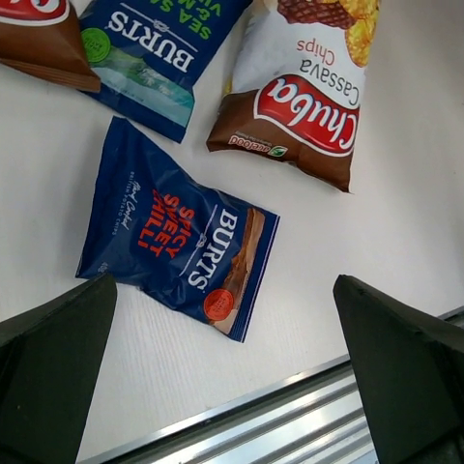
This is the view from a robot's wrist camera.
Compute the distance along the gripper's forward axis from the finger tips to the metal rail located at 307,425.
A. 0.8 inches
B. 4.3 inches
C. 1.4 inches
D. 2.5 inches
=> A
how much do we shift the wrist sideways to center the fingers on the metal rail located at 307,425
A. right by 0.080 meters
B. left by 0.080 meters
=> A
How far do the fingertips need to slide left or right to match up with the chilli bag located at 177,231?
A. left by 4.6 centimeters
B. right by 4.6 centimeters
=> A
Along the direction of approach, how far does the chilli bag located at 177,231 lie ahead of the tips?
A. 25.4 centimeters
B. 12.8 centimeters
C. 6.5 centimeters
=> B
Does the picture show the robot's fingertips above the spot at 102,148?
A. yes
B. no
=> B
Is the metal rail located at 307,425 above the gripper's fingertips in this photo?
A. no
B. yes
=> A
